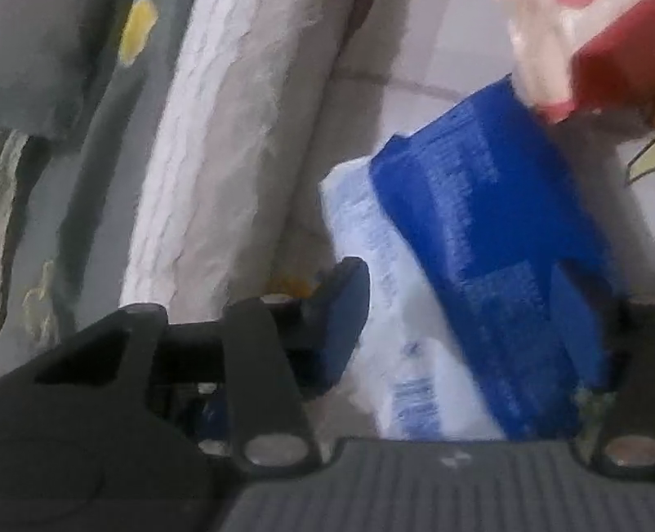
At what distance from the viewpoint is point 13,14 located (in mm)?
393

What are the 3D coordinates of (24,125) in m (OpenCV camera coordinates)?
(-0.254, -0.100, 0.454)

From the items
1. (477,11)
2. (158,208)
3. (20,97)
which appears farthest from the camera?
(20,97)

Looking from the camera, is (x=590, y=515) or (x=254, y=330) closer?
(x=590, y=515)

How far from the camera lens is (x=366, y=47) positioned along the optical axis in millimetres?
263

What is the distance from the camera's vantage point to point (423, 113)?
0.239 m

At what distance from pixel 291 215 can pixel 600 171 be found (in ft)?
0.470

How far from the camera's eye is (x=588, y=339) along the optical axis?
9.6 centimetres

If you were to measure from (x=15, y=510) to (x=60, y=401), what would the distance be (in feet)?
0.062

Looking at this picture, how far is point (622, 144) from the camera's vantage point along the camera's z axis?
183 millimetres

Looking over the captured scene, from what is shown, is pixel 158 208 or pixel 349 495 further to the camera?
pixel 158 208

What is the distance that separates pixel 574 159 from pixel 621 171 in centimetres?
1.8

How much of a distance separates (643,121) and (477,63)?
0.240ft

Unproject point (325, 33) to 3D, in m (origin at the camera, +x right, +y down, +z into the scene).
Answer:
(-0.003, -0.098, 0.247)

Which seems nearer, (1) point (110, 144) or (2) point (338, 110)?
(2) point (338, 110)

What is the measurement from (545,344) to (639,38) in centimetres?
8.5

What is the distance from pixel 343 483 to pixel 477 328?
0.309ft

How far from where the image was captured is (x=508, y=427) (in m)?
0.139

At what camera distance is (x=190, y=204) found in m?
0.245

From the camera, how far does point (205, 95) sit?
0.244 m

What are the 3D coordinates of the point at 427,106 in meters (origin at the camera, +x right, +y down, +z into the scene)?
(0.040, -0.064, 0.238)

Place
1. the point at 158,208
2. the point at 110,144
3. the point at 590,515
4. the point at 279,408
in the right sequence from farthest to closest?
1. the point at 110,144
2. the point at 158,208
3. the point at 279,408
4. the point at 590,515

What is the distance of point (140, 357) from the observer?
0.085 metres
